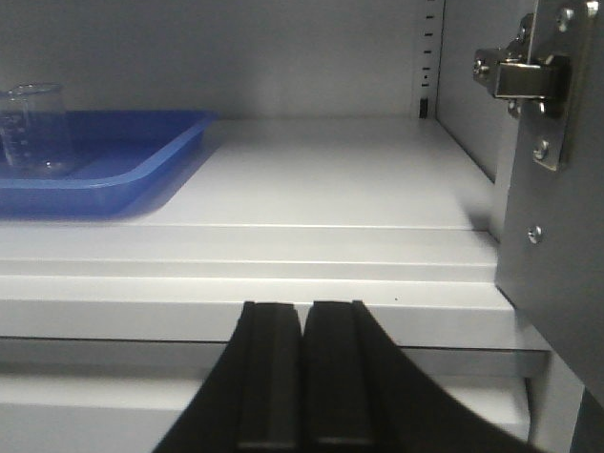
Is point (223, 110) more remote from the camera than point (367, 189)? Return a boolean.
=> True
farther from camera: point (559, 53) than point (38, 262)? Return a boolean.
=> False
Which is farther from the spot the photo was taken from, point (242, 154) or point (570, 216)?
=> Looks like point (242, 154).
What's the camera's distance to point (221, 325)?
=> Estimated at 24.0 centimetres.
